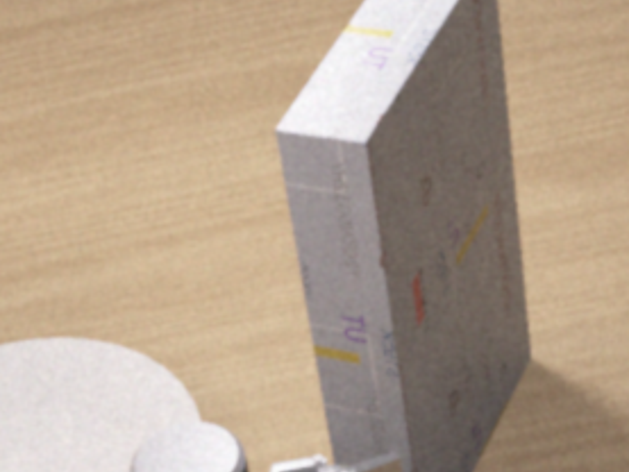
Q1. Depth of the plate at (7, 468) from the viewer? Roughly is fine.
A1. 1.4m

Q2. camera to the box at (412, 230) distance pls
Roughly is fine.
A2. 1.2m

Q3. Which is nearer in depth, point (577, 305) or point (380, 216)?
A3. point (380, 216)

